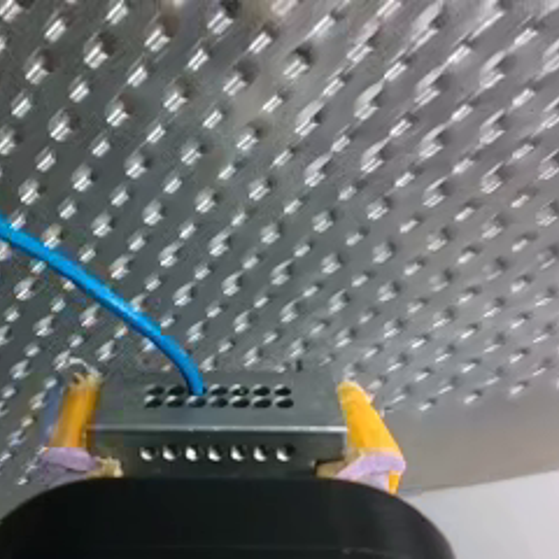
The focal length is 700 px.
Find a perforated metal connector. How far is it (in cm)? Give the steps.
Position in the image: (259, 427)
Opposite edges: (94, 423), (343, 423)
Apparent size = 343 - 94 = 249 px
Actual size: about 4.1 cm
Distance from the camera = focal length * actual size / apparent size = 700 * 4.1 / 249 = 11.5 cm
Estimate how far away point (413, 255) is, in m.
0.271
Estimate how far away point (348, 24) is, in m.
0.218
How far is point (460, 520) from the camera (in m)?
0.398
